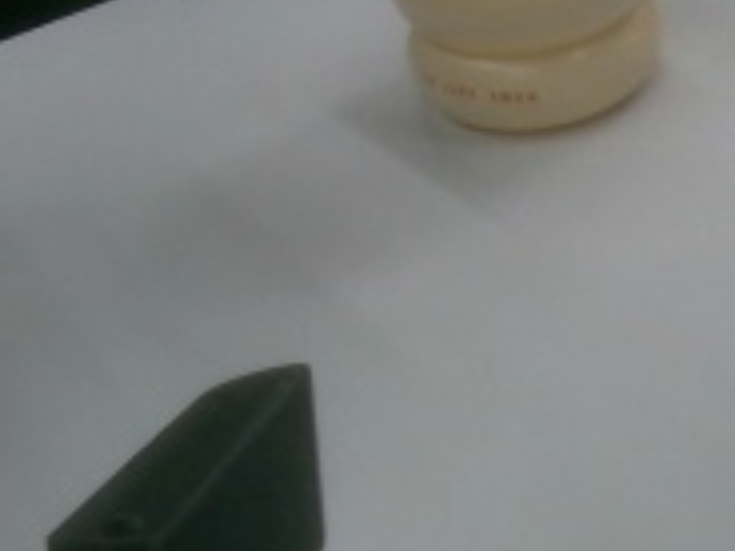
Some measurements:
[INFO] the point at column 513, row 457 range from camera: 223 millimeters.
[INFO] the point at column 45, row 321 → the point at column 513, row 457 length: 175 millimeters.
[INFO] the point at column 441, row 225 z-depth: 306 millimeters.
